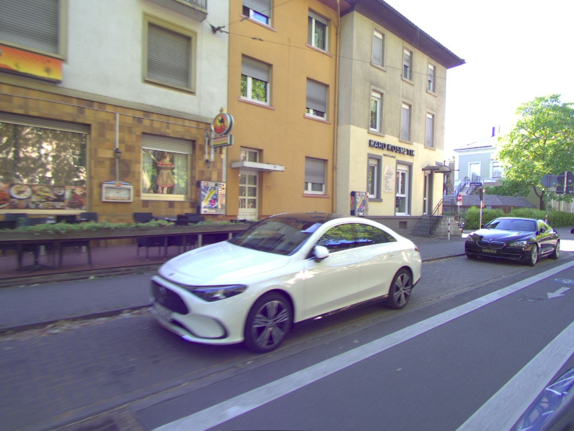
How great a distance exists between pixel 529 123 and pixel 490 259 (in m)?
34.9

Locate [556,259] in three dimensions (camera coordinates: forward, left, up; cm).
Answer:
(1215, -885, -138)

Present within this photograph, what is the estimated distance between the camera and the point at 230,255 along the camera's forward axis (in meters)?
4.30

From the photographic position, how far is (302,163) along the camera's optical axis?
47.2 feet

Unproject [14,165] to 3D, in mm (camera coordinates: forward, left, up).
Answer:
(8232, 6533, 1163)

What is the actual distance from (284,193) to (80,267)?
847 cm

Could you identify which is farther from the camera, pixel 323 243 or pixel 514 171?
pixel 514 171

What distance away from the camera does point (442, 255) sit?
11.5 m

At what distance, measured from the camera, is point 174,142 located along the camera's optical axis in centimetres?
1088

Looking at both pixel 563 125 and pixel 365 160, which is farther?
pixel 563 125

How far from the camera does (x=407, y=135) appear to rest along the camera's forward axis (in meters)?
18.5

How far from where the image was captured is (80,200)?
919 centimetres

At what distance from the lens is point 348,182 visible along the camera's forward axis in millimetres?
15368

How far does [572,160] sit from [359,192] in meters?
34.0

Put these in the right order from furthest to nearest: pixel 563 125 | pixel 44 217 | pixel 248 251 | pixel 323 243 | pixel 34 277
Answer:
pixel 563 125 > pixel 44 217 > pixel 34 277 > pixel 323 243 > pixel 248 251

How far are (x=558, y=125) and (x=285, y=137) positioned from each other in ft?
118

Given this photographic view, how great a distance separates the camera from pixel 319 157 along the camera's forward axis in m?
15.3

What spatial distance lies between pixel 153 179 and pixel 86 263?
430cm

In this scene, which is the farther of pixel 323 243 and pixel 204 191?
pixel 204 191

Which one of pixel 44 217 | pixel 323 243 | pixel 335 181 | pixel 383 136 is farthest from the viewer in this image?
pixel 383 136

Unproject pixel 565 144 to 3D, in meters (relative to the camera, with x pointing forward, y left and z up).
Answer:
(41.14, -30.98, 7.57)

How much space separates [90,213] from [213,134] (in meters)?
4.44

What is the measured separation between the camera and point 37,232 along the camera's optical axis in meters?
5.66
